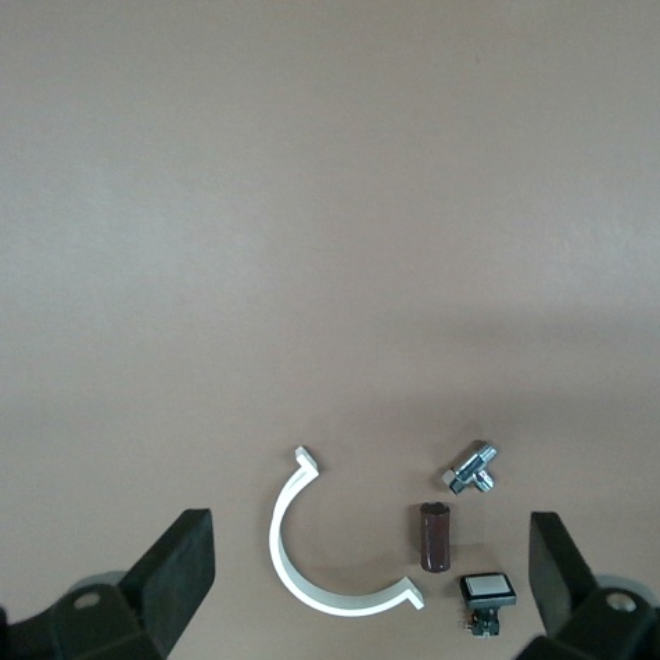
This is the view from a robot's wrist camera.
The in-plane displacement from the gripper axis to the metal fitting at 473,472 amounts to 7.6 cm to the right and 9.9 cm down.
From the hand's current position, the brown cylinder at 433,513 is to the right.
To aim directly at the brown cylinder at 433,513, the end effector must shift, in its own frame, down.
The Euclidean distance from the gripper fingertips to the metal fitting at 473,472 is 37.3 cm.
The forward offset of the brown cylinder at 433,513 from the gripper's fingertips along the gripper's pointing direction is 34.5 cm.
